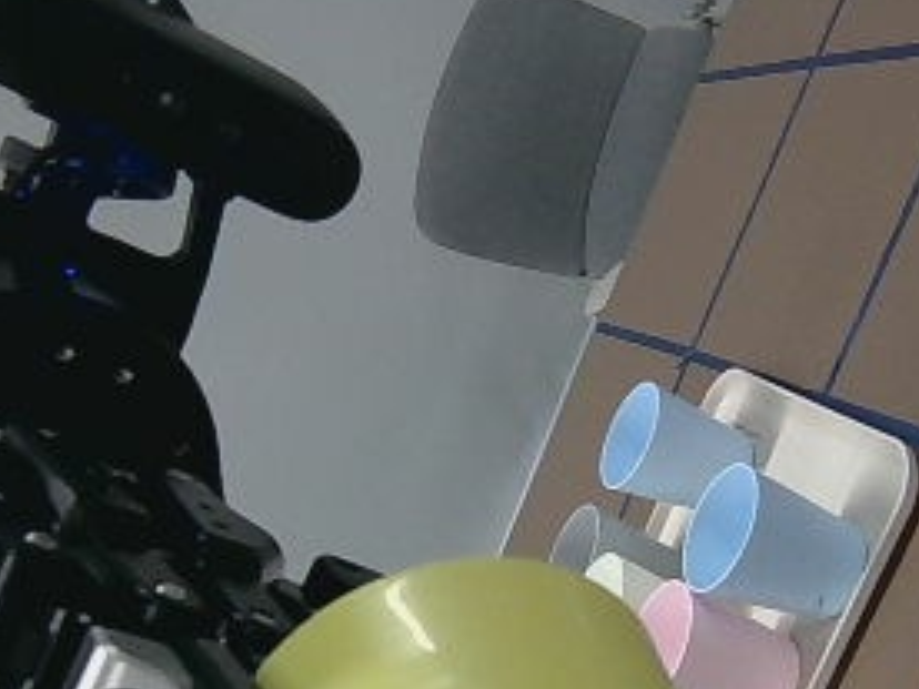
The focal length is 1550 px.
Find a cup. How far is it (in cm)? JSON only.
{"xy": [664, 447], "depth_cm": 100.8}
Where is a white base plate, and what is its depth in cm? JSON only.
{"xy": [857, 470], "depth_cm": 91.2}
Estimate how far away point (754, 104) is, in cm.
125.8
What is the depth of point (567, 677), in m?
0.20
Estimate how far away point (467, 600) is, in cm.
20.9
